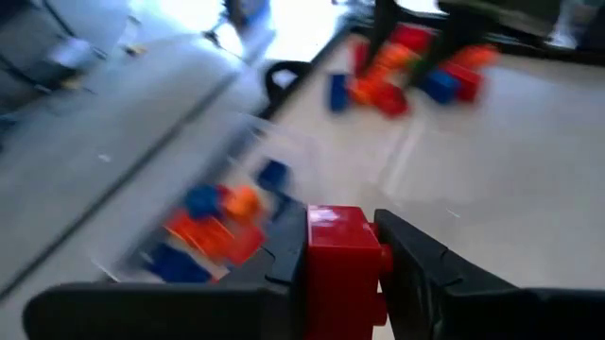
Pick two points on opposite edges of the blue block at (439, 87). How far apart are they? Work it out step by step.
True size: about 3.6 cm
Edge pixels: (433, 98), (448, 74)
Size in pixels = sqrt((448 - 433)^2 + (98 - 74)^2) = 28 px
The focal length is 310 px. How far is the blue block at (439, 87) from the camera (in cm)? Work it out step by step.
Distance from the camera = focal length * true size / size in pixels = 310 * 3.6 / 28 = 39.9 cm
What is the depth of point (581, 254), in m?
0.27
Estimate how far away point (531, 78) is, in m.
0.42
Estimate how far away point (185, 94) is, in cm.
209.2
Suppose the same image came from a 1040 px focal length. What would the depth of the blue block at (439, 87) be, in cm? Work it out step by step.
Distance from the camera = focal length * true size / size in pixels = 1040 * 3.6 / 28 = 133.7 cm
